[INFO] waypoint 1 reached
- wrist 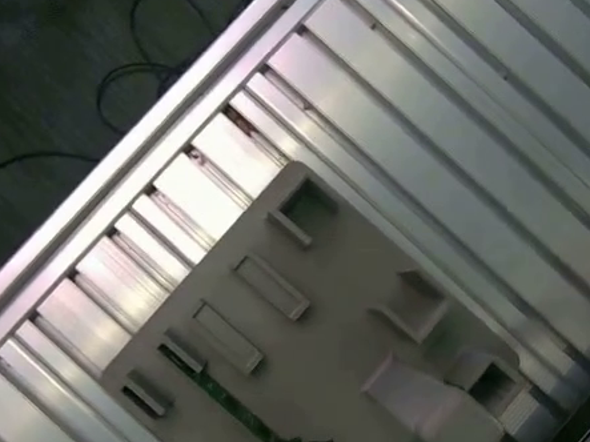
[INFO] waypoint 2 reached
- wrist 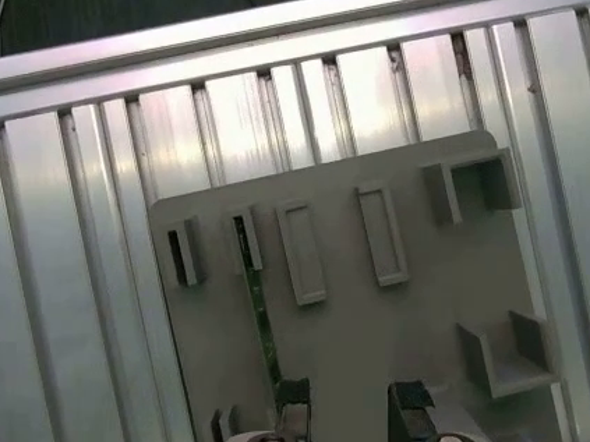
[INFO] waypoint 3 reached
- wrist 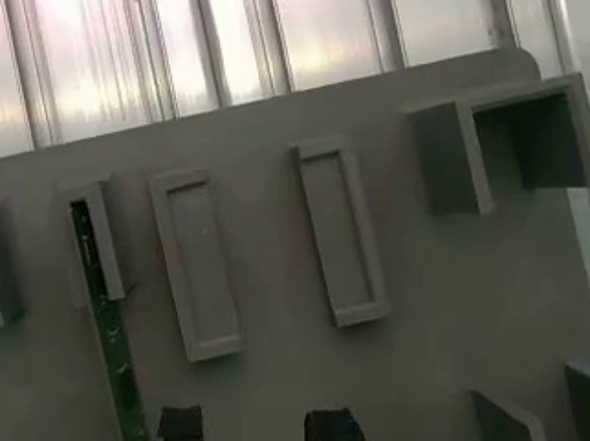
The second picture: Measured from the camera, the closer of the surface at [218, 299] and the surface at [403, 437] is the surface at [403, 437].
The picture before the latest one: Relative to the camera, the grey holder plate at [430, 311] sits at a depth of 0.321 m.
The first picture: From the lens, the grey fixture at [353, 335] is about 0.361 m away.
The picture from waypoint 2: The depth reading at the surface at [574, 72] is 0.325 m.
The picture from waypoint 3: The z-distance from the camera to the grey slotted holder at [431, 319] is 0.247 m.
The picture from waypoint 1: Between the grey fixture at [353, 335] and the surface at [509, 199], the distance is 0.151 m.
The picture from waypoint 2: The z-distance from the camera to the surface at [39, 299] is 0.329 m.
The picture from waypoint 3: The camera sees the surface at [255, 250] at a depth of 0.236 m.
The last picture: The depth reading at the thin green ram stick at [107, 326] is 0.215 m.
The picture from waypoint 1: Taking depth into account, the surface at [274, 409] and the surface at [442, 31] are 0.297 m apart.
